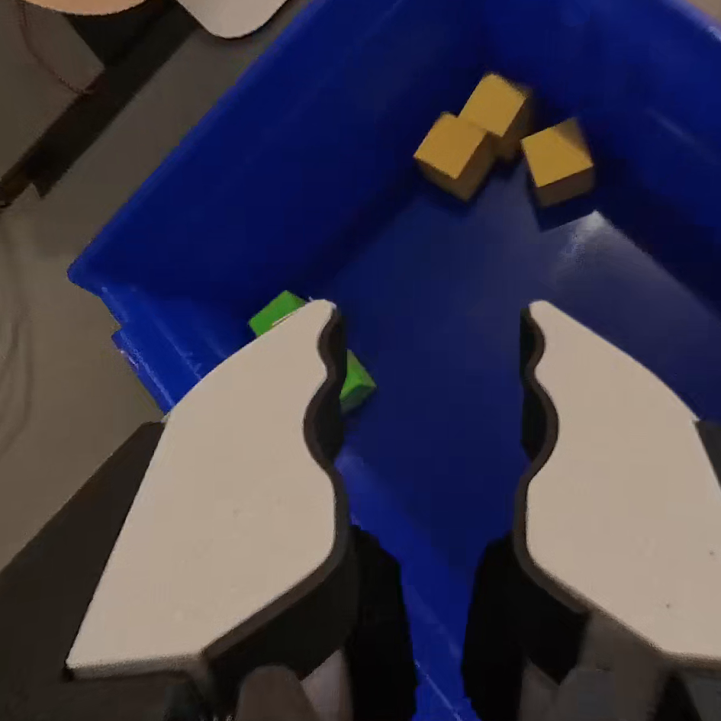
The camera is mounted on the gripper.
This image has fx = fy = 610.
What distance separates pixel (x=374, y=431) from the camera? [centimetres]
30.1cm

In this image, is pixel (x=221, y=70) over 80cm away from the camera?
No

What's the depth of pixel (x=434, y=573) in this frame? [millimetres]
264mm

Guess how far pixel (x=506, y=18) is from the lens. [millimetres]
257mm

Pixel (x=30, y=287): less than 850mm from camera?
Yes

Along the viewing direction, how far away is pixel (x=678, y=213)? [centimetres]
25.4cm

